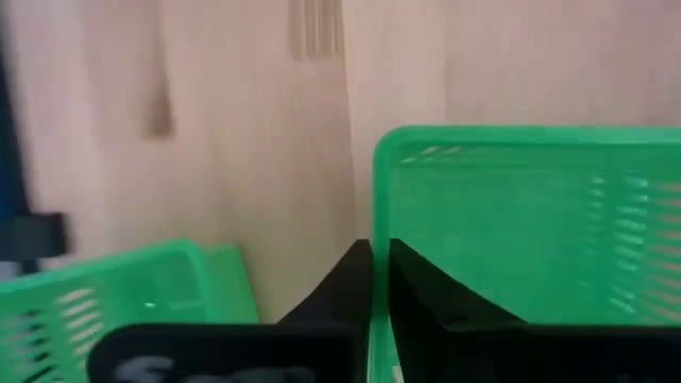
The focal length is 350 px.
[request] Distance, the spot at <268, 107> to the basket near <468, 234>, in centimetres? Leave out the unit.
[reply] 12.1
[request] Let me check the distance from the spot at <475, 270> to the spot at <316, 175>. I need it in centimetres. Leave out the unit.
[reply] 9.3
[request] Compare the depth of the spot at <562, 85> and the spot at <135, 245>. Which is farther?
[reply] spot at <135, 245>
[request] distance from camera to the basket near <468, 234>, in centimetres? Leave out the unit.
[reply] 16.3
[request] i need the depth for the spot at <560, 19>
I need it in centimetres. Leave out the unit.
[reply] 15.9
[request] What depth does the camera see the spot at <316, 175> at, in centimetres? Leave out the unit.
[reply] 18.4
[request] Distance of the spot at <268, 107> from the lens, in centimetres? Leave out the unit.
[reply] 18.4
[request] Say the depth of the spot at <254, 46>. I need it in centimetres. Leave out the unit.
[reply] 18.2
